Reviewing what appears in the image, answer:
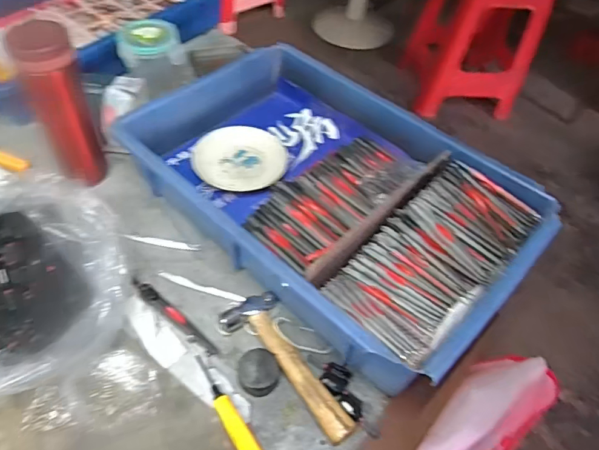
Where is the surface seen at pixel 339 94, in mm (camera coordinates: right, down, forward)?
(55, -181, 645)

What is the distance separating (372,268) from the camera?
19.66 inches

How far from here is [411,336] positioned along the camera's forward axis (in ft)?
1.536

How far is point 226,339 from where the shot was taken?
1.468ft

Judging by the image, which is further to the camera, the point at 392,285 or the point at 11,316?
the point at 392,285

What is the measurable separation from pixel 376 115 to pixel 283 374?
1.206ft

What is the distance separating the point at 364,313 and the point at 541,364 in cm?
61.1

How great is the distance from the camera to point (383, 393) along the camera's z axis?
1.385 ft

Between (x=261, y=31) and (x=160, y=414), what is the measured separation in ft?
7.160

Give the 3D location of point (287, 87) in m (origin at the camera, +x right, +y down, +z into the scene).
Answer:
(-0.018, -0.213, 0.710)

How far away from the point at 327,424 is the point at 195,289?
189 mm

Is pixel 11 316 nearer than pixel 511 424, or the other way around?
pixel 11 316

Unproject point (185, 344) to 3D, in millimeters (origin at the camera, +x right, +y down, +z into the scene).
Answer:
(-112, 116, 439)

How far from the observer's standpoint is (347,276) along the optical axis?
1.654 ft

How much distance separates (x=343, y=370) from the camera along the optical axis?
1.421 ft

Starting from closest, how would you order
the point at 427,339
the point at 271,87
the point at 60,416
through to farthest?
the point at 60,416 < the point at 427,339 < the point at 271,87

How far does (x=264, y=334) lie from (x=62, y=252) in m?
0.209

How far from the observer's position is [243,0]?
2.112 metres

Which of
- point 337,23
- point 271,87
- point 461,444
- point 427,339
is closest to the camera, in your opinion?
point 427,339

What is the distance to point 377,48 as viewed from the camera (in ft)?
6.685

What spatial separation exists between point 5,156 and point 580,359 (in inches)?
51.67

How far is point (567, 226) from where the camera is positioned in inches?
63.08

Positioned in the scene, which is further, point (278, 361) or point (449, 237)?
point (449, 237)
